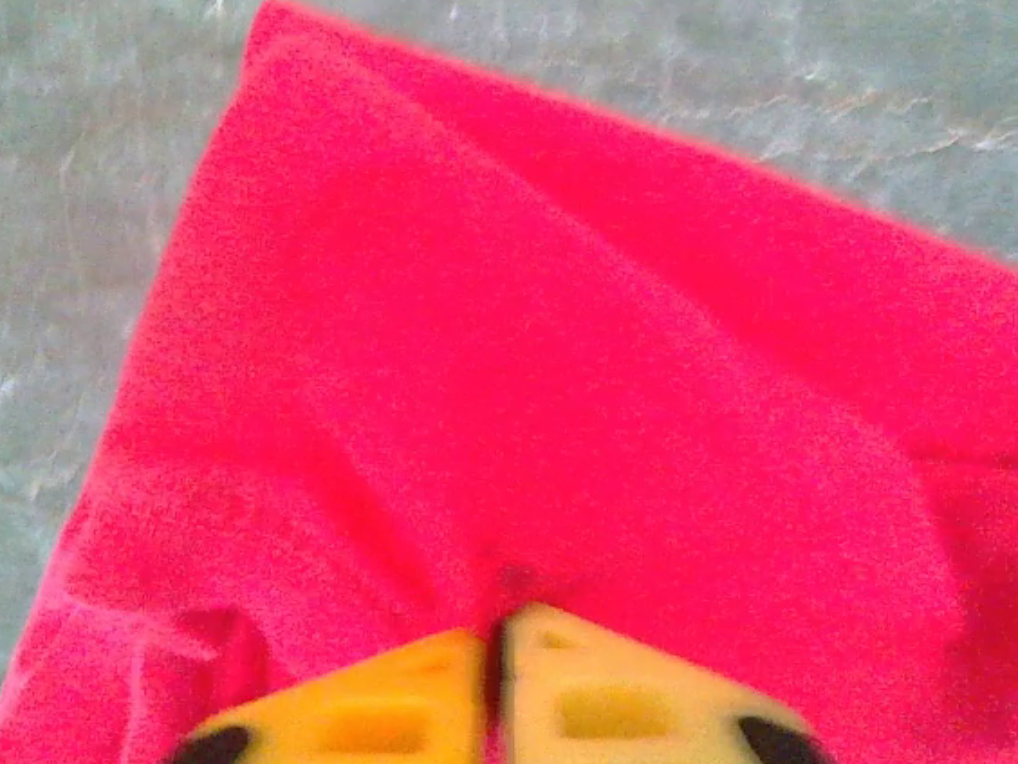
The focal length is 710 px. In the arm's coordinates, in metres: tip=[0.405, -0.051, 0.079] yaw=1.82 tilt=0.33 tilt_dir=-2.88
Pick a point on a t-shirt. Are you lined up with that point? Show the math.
T-shirt: pixel (547, 306)
Where the gripper would land: (496, 528)
Offset right in the picture ≈ 0.011 m
Offset up in the picture ≈ 0.043 m
Picture right, in the arm's axes = (cos(yaw), sin(yaw)) = (cos(1.82), sin(1.82)) = (-0.247, 0.969)
Picture up, in the arm's axes = (-sin(yaw), cos(yaw)) = (-0.969, -0.247)
Move = offset right × picture right + offset up × picture up = 0.011 × (-0.247, 0.969) + 0.043 × (-0.969, -0.247) = (-0.044, 0.000) m
New position = tip + move = (0.405, -0.051) + (-0.044, 0.000) = (0.361, -0.051) m
Length of the move = √((-0.044)² + 0.000²) = 0.044 m
Lined up (within 0.02 m)? 0.044 ≥ 0.02, so no
